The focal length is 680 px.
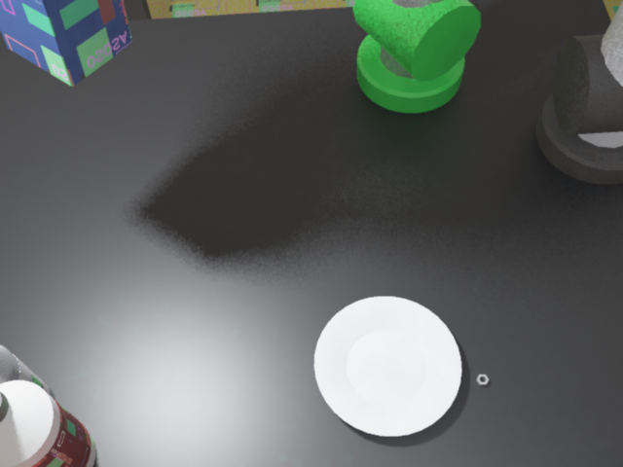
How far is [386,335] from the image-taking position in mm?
685

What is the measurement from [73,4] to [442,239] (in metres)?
0.441

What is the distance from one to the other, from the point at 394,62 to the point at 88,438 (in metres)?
0.528

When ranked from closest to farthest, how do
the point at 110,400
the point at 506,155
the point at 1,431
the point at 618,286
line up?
1. the point at 1,431
2. the point at 110,400
3. the point at 618,286
4. the point at 506,155

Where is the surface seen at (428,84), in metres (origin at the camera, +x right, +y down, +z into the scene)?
(0.140, -0.179, 0.816)

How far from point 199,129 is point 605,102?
0.459 metres

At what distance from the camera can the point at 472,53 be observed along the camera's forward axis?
88.8cm

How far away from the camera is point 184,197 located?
0.785m

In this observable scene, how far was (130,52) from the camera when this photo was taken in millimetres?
910

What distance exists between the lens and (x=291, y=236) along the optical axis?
75.3cm

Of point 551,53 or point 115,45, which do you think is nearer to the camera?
point 115,45

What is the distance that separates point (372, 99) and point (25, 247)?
0.441 m

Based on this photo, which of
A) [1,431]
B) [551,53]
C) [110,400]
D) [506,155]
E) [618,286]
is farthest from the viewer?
[551,53]

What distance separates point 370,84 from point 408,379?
0.364 m

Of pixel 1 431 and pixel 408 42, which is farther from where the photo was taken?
pixel 408 42

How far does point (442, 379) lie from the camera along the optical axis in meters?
0.652

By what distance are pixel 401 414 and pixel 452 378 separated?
0.060 meters

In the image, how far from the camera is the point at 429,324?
0.679 metres

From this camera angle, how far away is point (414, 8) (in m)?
0.738

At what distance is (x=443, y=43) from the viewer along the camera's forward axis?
0.761m

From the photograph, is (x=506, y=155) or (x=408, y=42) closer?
(x=408, y=42)

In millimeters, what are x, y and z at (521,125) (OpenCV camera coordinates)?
(253, -131, 824)

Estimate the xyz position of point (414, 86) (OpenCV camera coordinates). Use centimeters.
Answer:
(12.3, -17.6, 81.5)
